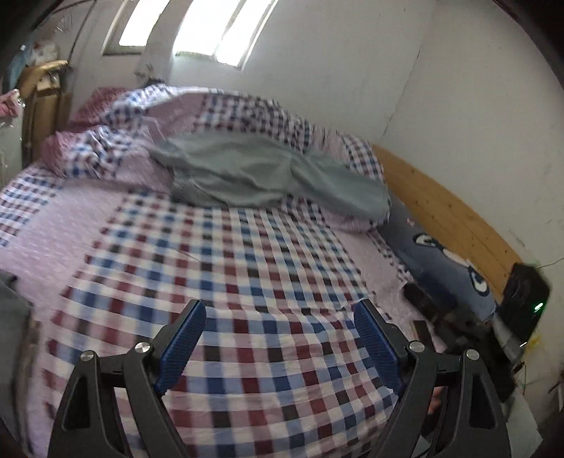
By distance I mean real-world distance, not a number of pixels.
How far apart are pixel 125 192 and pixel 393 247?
1.085 m

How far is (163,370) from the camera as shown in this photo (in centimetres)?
6.0

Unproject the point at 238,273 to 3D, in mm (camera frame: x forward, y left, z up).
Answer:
(436, 80, -58)

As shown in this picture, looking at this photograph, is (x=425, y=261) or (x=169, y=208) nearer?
(x=169, y=208)

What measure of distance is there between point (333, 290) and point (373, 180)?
1.987ft

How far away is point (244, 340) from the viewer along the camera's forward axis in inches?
11.96

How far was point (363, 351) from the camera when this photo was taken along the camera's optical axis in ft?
1.221

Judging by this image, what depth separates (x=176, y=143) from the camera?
608mm

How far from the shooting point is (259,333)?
0.324 m

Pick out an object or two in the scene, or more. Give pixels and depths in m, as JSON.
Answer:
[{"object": "wooden headboard", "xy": [444, 211], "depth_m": 0.928}, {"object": "heaped checked duvet", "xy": [226, 113], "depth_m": 0.754}, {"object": "loose grey-green cloth garment", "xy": [268, 176], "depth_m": 0.772}]

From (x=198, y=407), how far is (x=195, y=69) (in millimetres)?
1446

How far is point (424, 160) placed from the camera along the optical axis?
108.1 centimetres

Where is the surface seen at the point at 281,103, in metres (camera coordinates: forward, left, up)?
(1.143, -0.023, 0.877)

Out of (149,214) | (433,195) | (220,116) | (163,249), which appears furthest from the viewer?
(433,195)

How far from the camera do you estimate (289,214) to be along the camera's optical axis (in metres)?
0.771

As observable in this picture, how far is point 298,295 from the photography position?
1.501ft

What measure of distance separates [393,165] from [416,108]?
0.516m

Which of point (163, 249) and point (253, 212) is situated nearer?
point (163, 249)
